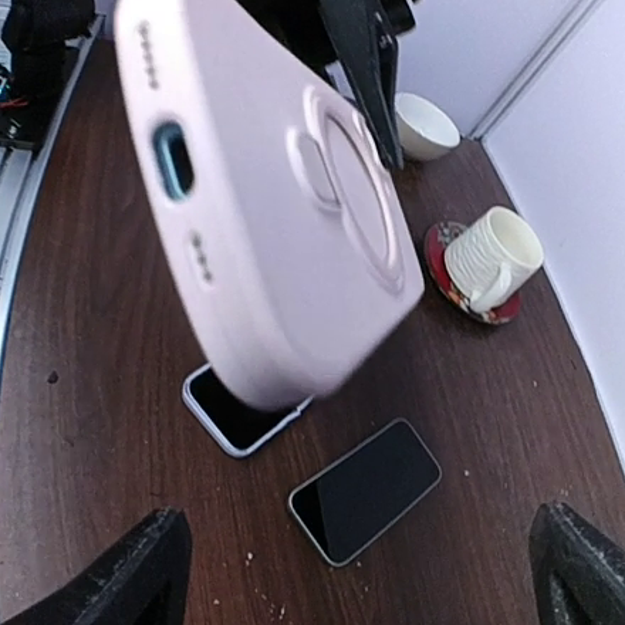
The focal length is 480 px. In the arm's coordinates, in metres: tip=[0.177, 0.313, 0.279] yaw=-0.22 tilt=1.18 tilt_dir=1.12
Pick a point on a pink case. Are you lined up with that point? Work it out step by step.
Pink case: at (287, 245)
Going straight down, the gripper lands at: (178, 584)
Offset right in the picture ≈ -0.036 m, ignoring height (the point only appears right of the landing spot because of the viewpoint)
Offset up in the picture ≈ 0.031 m
Picture right, in the arm's axes = (cos(yaw), sin(yaw)) = (cos(-0.22), sin(-0.22)) = (0.976, -0.218)
Picture up, in the arm's axes = (-sin(yaw), cos(yaw)) = (0.218, 0.976)
Move = offset right × picture right + offset up × picture up = -0.036 × (0.976, -0.218) + 0.031 × (0.218, 0.976) = (-0.028, 0.038) m
Goal = tip + move = (0.177, 0.313) + (-0.028, 0.038) = (0.149, 0.351) m
Length of the move = √((-0.028)² + 0.038²) = 0.047 m
Lined up (within 0.02 m)? 0.047 ≥ 0.02, so no
